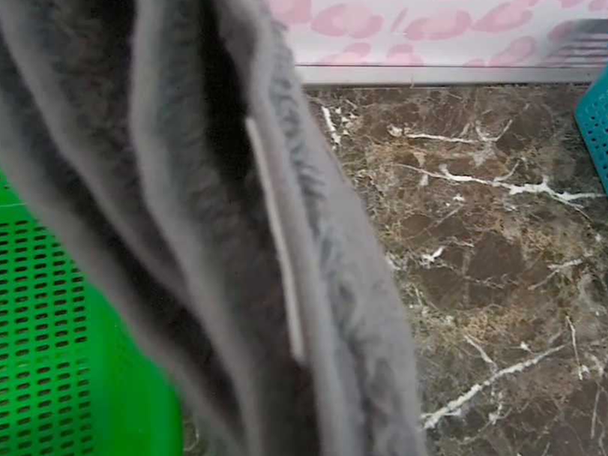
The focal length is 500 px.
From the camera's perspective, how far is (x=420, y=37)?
516mm

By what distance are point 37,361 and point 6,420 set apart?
0.04 metres

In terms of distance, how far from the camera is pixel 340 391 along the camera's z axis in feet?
0.23

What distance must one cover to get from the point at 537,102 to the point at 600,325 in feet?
0.81

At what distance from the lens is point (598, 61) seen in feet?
2.12

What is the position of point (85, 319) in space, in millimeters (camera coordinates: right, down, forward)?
(-153, 56, 387)

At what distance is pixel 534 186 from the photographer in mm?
543

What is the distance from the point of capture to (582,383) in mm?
493

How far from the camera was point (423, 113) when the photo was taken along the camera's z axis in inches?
20.80

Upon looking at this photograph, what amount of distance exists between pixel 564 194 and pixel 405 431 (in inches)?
22.08

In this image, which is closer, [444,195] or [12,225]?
[12,225]

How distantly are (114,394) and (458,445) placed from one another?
0.899ft

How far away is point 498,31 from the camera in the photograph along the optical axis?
1.752ft

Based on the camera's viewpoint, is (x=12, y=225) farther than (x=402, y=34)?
No

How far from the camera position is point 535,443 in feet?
1.52

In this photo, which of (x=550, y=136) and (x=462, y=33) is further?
(x=550, y=136)

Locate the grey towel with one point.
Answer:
[154, 101]

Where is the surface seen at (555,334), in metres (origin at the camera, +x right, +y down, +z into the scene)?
(0.250, 0.096, 0.500)
